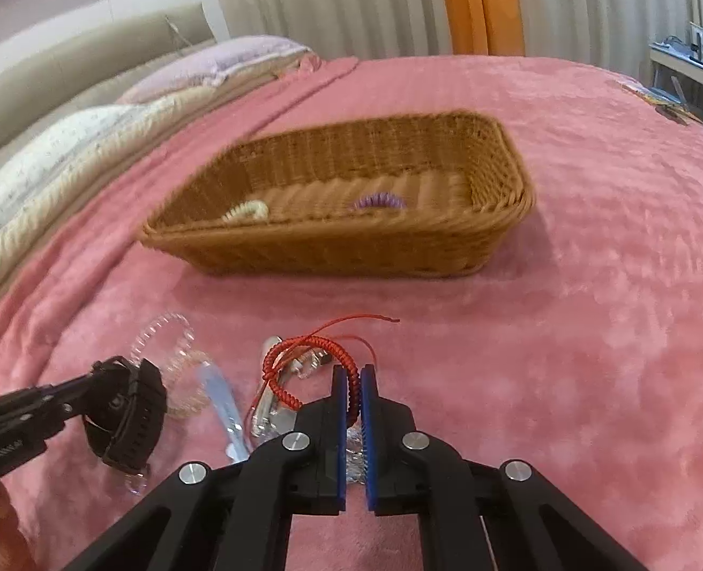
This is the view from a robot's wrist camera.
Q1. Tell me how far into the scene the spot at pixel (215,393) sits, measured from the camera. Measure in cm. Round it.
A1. The spot at pixel (215,393) lies at roughly 17 centimetres from the camera.

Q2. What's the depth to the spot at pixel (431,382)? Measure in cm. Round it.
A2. The distance between the lens and the spot at pixel (431,382) is 16 centimetres.

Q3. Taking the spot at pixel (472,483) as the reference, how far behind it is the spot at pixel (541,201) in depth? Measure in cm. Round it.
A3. The front-to-back separation from the spot at pixel (472,483) back to the spot at pixel (541,201) is 18 centimetres.

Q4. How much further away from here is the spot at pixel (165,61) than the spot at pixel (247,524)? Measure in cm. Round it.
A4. The front-to-back separation from the spot at pixel (247,524) back to the spot at pixel (165,61) is 101 centimetres.

